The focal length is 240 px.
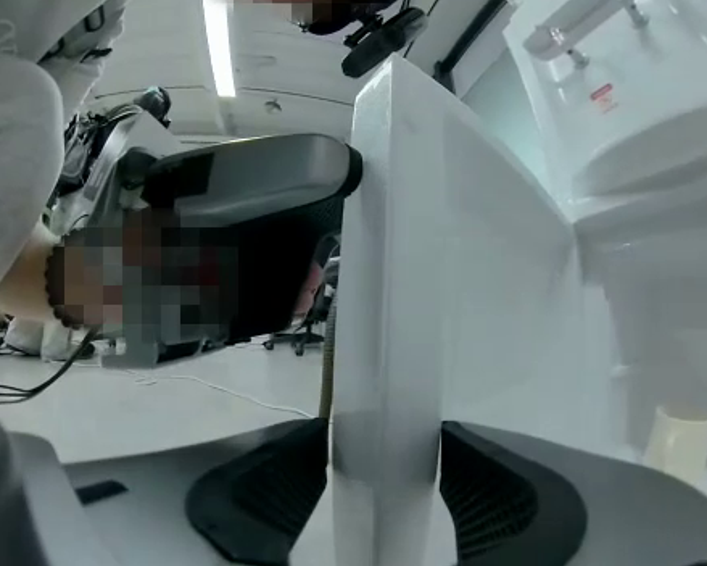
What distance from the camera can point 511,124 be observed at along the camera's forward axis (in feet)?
3.522

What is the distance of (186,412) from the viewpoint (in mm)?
646

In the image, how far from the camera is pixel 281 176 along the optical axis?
0.082 m

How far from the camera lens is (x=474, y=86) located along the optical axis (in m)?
1.400

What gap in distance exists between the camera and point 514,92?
1029 millimetres

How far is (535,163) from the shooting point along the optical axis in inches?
36.60

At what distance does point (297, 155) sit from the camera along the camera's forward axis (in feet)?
0.266

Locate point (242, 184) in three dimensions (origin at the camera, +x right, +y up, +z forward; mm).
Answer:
(-41, 36, 83)

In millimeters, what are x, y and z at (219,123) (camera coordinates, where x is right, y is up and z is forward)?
(-1790, 2091, 2753)

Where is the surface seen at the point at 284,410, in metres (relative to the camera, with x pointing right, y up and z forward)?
(-0.233, -0.405, 0.714)

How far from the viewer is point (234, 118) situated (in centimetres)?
288.6

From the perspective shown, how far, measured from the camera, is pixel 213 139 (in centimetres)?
284.1
